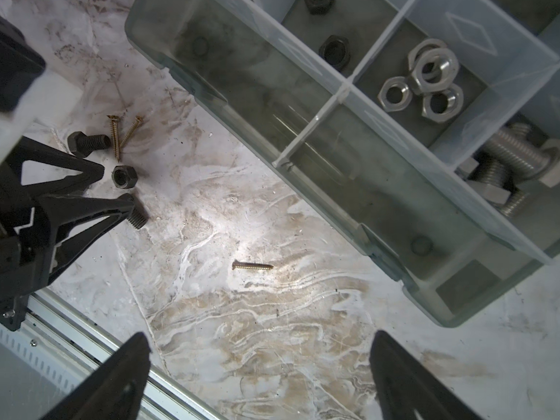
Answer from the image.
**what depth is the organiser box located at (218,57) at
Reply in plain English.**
In this image, the depth of the organiser box located at (218,57) is roughly 0.20 m.

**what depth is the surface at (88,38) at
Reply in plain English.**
In this image, the depth of the surface at (88,38) is roughly 0.22 m.

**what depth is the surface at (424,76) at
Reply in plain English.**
In this image, the depth of the surface at (424,76) is roughly 0.17 m.

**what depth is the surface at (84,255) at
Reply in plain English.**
In this image, the depth of the surface at (84,255) is roughly 0.27 m.

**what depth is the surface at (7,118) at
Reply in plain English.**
In this image, the depth of the surface at (7,118) is roughly 0.10 m.

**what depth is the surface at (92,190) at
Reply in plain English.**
In this image, the depth of the surface at (92,190) is roughly 0.25 m.

